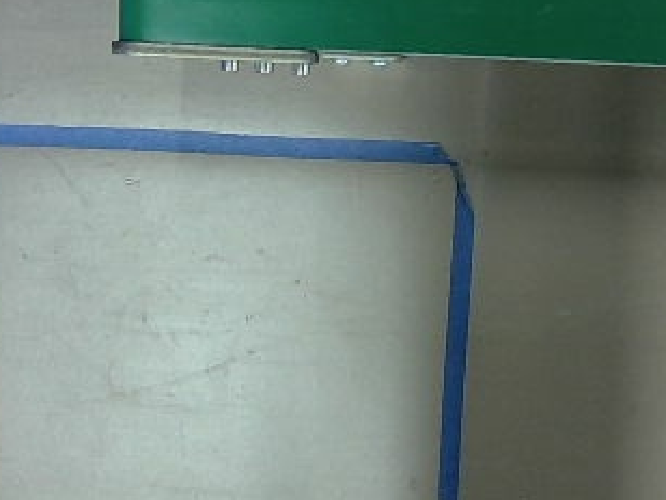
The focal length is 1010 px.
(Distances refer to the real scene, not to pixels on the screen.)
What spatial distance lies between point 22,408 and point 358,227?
7.40 inches

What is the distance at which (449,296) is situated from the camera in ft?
1.574

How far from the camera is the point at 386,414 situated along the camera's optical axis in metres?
0.497

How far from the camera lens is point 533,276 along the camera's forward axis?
475 millimetres

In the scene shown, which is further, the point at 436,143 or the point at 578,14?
the point at 436,143

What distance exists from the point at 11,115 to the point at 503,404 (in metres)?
0.269

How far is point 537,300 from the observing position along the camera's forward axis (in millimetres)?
478

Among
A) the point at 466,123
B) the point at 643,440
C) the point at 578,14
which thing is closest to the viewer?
the point at 578,14

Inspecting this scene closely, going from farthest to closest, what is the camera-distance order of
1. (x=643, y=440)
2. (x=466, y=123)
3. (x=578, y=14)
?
(x=643, y=440), (x=466, y=123), (x=578, y=14)

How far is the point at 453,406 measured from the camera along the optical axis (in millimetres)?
493

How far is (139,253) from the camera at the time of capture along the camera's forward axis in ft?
1.585

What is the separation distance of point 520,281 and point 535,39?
0.437 ft

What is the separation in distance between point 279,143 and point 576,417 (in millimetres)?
197

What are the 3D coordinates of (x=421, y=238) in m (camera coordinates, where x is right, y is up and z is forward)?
(0.042, 0.006, 0.473)

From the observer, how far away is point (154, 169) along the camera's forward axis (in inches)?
18.59

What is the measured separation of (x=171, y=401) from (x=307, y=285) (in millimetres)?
89

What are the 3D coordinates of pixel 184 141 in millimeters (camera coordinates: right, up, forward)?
(-68, 50, 468)

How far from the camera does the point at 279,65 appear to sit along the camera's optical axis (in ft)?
1.498

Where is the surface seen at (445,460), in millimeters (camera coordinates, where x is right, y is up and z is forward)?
(56, -104, 502)

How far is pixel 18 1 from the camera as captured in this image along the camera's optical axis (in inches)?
17.95

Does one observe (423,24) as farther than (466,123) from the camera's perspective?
No

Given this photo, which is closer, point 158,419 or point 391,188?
point 391,188

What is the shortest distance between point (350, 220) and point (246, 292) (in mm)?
61
